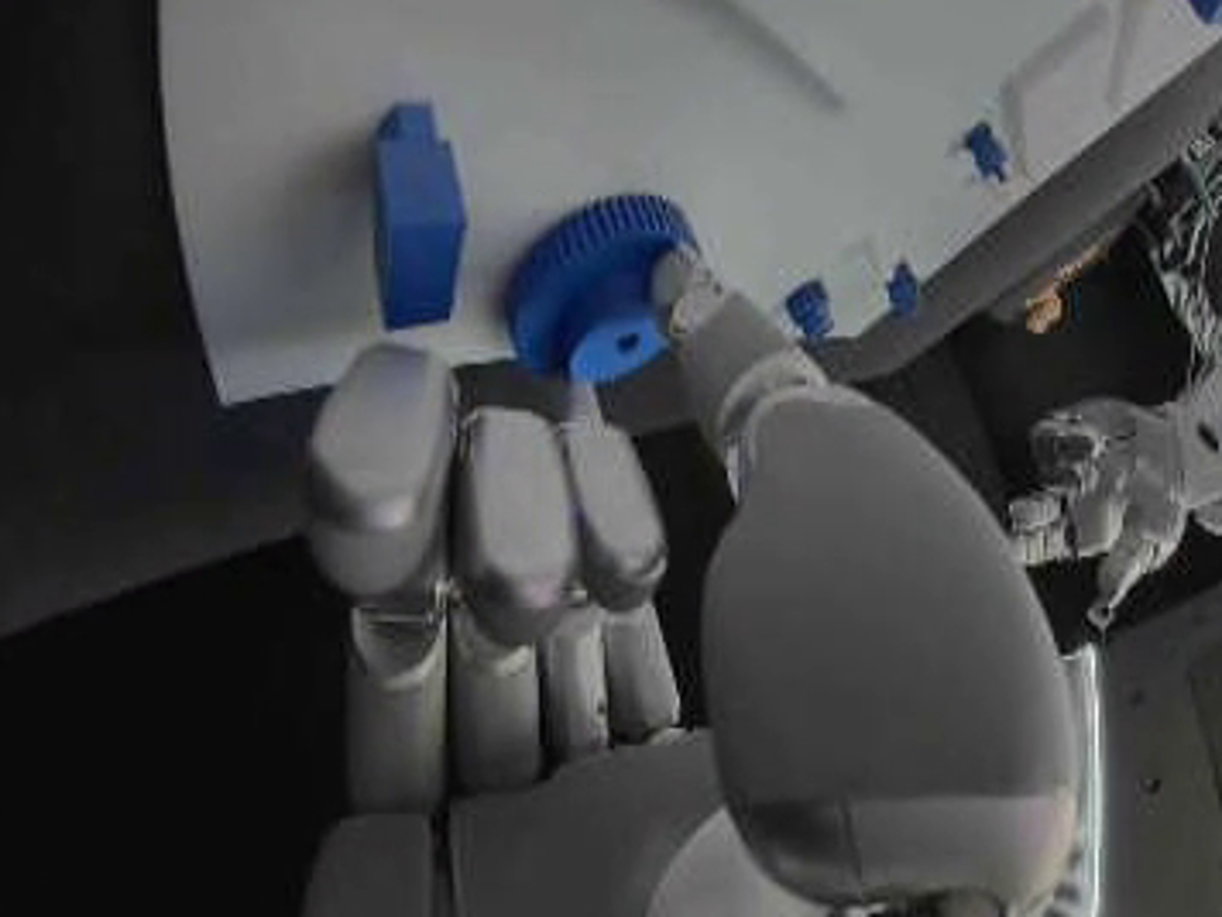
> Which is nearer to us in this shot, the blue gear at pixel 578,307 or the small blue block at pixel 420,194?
the small blue block
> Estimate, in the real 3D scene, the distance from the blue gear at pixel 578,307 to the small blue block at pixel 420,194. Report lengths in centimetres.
about 6.1 cm
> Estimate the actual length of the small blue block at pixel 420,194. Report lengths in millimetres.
about 31 mm
